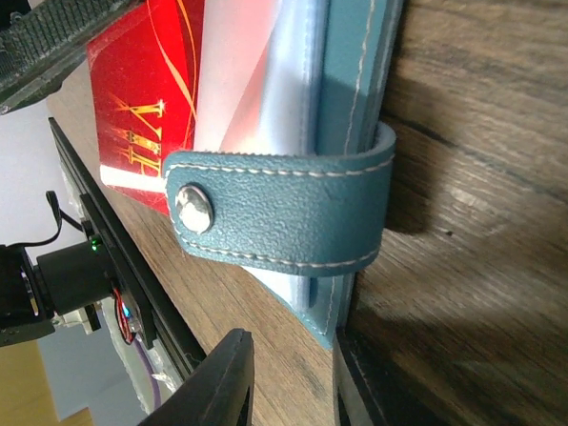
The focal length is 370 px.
Query: Which one is less deep in the scene, the point at (410, 261) or the point at (38, 188)?
Result: It looks like the point at (410, 261) is nearer.
Query: Could you work out the distance between the point at (416, 377) and the point at (453, 351)?
Result: roughly 14 mm
Query: In terms of distance to the camera, which is greater: the point at (72, 344) or the point at (453, 351)?
Result: I think the point at (72, 344).
Query: What depth does the camera see the point at (175, 371) at?
Result: I'd say 313 mm.
Query: I'd like the distance from the camera to the point at (241, 417).
Result: Depth: 85 mm.
